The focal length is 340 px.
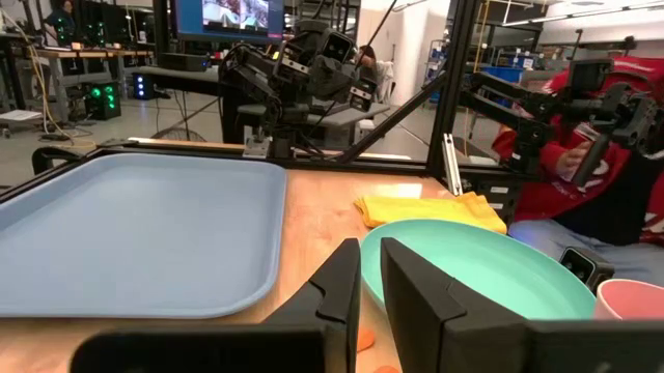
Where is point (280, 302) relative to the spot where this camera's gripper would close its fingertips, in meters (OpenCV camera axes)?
(-0.073, 0.110, 0.279)

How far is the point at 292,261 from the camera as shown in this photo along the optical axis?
46.4 centimetres

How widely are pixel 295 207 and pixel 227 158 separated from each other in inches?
11.27

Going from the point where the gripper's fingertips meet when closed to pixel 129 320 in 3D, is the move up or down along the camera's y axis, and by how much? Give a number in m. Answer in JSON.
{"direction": "down", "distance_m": 0.109}

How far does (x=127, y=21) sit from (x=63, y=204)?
4821mm

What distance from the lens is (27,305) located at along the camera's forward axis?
1.013ft

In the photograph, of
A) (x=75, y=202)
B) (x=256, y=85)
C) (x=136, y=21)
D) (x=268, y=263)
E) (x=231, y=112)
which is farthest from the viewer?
(x=136, y=21)

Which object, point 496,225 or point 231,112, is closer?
point 496,225

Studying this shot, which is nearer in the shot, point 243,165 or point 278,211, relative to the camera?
point 278,211

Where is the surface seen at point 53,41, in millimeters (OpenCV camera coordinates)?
(-3219, -1702, 3809)

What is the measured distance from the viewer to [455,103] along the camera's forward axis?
0.81 m

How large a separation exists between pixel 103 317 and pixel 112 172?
0.47 m

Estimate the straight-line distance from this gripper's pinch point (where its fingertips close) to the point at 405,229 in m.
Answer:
0.39

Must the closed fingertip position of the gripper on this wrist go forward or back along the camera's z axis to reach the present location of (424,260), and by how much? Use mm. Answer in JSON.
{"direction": "back", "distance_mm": 23}

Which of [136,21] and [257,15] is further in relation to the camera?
[136,21]

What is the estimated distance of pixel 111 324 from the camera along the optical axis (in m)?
0.33

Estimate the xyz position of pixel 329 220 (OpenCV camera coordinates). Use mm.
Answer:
(-9, 52, 594)

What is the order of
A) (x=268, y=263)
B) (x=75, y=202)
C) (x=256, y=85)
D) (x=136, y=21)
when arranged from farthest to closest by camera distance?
(x=136, y=21) → (x=256, y=85) → (x=75, y=202) → (x=268, y=263)

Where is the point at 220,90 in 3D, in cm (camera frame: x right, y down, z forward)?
(-41.3, -36.1, 121.2)

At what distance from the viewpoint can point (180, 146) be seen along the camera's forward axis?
2.806 feet

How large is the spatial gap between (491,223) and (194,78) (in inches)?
45.21

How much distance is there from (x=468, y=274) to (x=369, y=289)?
167 millimetres

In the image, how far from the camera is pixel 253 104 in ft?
3.85

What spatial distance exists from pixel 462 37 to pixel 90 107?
15.481ft

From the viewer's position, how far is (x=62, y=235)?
45.4 cm

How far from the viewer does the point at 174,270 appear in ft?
1.36

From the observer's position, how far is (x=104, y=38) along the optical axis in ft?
13.40
